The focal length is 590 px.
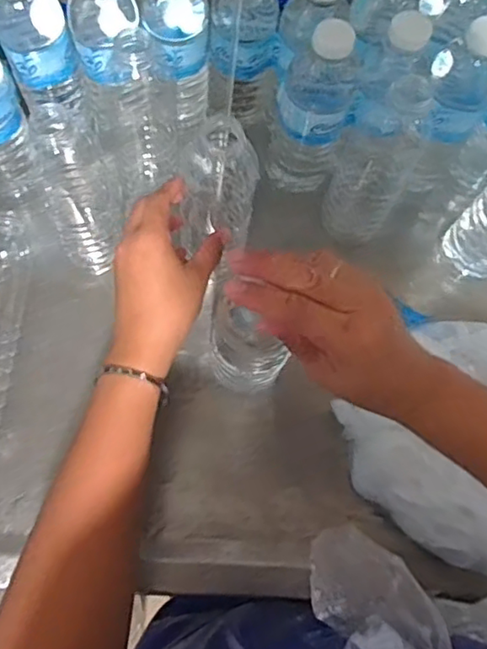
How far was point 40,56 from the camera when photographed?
0.487 m

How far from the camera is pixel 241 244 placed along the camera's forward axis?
1.847 feet

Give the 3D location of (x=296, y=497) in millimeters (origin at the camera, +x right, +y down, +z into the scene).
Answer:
(43, 144, 537)

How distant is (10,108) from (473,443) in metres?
0.432

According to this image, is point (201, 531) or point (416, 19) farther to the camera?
point (201, 531)

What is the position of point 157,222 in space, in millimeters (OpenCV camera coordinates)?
(-64, -76, 429)

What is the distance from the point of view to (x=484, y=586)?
0.511m

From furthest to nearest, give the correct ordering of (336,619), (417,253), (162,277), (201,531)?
1. (417,253)
2. (201,531)
3. (162,277)
4. (336,619)

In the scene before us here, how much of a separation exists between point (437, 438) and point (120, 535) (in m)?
0.208

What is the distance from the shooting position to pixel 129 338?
41.9 centimetres

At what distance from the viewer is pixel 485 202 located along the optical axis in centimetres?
50.2

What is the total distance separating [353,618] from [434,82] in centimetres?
39.6

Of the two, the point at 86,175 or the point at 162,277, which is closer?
the point at 162,277

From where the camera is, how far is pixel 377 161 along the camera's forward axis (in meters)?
0.538

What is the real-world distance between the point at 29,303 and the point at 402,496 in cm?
36.0

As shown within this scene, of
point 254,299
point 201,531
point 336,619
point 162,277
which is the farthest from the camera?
point 201,531

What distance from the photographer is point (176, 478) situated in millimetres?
578

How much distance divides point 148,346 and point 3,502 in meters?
0.212

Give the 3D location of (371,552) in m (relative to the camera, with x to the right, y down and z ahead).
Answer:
(0.058, 0.103, 0.296)

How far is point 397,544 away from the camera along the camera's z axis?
52.9 centimetres

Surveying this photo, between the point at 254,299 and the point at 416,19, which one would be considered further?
the point at 416,19

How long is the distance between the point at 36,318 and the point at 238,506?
24.8 centimetres

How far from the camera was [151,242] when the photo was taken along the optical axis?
424mm
